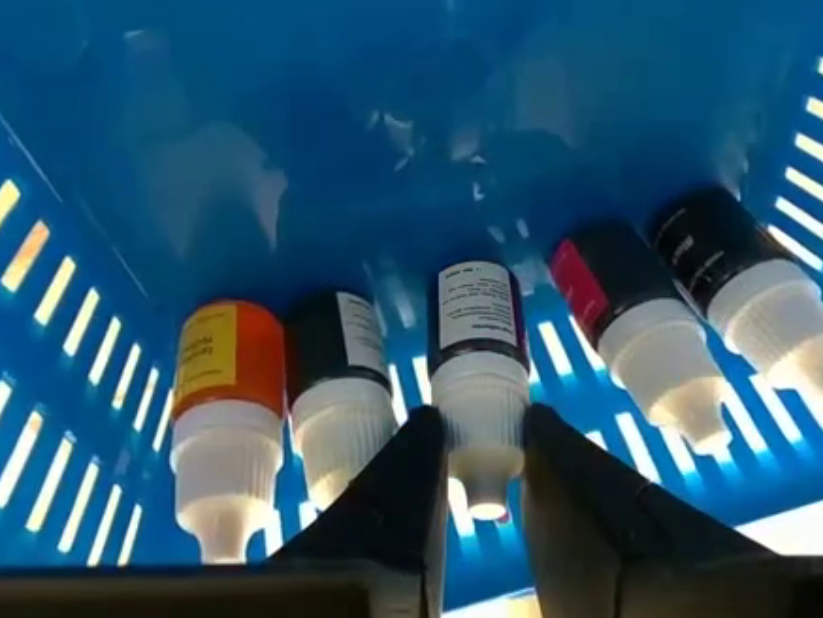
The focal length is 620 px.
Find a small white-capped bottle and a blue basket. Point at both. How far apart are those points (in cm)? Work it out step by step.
Small white-capped bottle: pixel (750, 289), depth ~ 10.5 cm
Blue basket: pixel (119, 159), depth ~ 9.2 cm
Difference in the image plane ~ 10.3 cm
Depth difference = 10.5 - 9.2 = 1.3 cm
Total distance = sqrt(difference in the image plane**2 + depth difference**2) = sqrt(10.3**2 + 1.3**2) = 10.4 cm
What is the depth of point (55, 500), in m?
0.09
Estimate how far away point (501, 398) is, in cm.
9.9
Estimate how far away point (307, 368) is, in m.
0.11
